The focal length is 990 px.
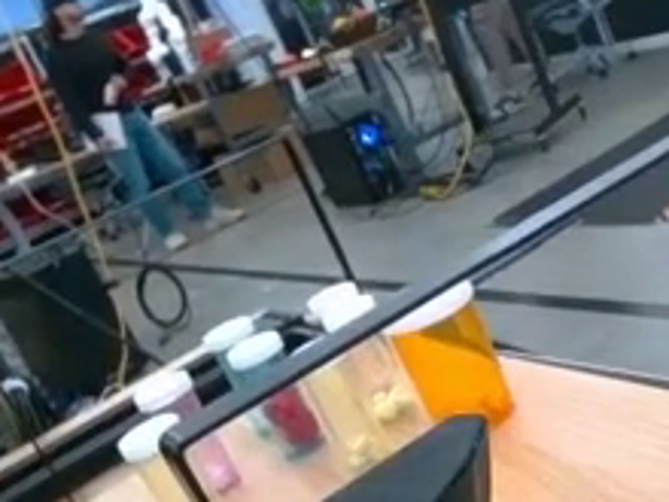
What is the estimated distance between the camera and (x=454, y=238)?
135.17 inches

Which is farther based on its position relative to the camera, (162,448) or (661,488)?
(162,448)

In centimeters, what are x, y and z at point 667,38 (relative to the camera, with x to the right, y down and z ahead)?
(163.1, -106.4, 467.6)

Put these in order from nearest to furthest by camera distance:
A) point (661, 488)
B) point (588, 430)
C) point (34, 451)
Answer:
point (661, 488), point (588, 430), point (34, 451)

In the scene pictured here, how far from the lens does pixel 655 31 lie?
15.040 ft

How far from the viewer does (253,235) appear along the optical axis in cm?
447.3

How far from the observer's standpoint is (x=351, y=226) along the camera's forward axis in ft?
13.828

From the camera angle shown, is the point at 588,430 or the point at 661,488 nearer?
the point at 661,488

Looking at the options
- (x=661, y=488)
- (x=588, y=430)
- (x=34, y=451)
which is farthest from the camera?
(x=34, y=451)

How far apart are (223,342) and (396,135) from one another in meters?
3.711

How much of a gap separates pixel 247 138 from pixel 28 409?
3200 mm

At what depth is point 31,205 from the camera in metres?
4.290

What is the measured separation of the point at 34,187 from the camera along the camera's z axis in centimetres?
441.7

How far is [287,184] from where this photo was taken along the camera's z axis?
193.10 inches

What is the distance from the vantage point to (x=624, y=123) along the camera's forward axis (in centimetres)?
392.5

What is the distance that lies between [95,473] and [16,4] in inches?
173.59

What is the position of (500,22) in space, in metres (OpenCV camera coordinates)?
(0.712, -0.978, 4.213)

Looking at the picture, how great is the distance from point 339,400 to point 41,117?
176.71 inches

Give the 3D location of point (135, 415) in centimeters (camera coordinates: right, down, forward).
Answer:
(-14.1, 12.4, 79.4)

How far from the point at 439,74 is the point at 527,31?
0.410 meters

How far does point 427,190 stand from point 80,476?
139.86 inches

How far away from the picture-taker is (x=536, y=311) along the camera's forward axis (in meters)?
2.884

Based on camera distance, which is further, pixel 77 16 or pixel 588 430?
pixel 77 16
